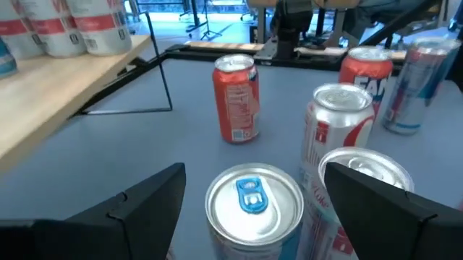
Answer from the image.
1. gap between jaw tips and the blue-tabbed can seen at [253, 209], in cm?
2.3
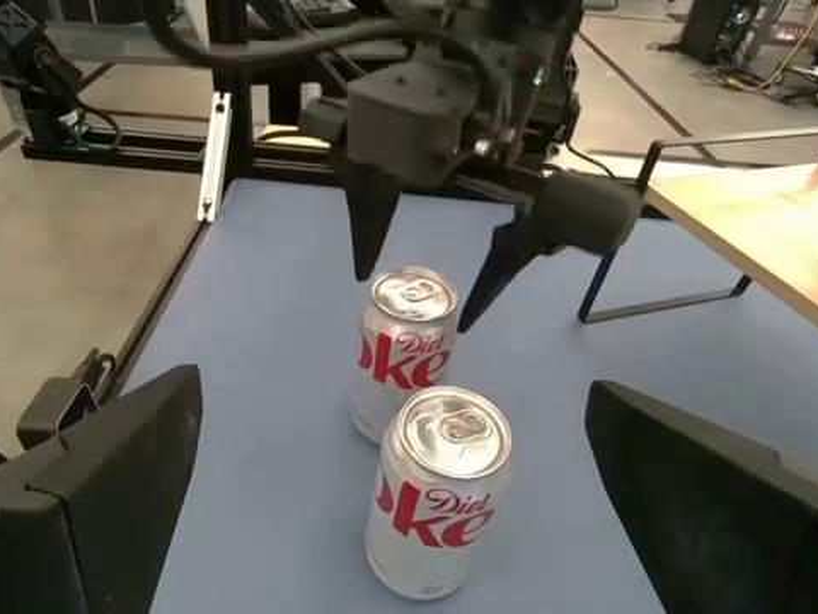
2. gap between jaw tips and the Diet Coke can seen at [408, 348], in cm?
22.9
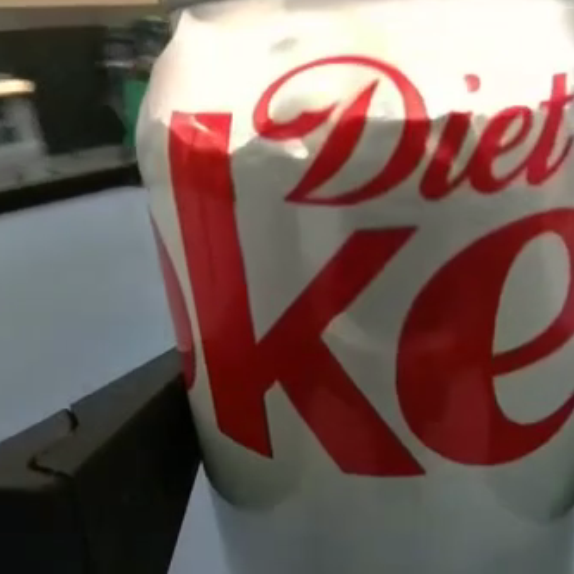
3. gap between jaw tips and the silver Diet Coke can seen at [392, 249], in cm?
5.0
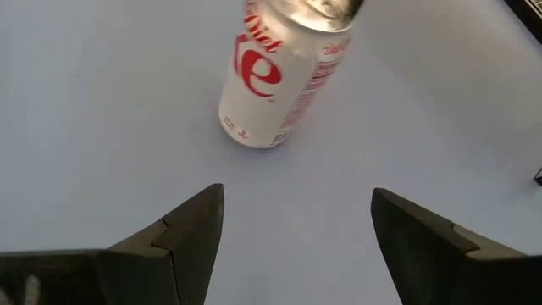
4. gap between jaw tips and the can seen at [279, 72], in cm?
7.7
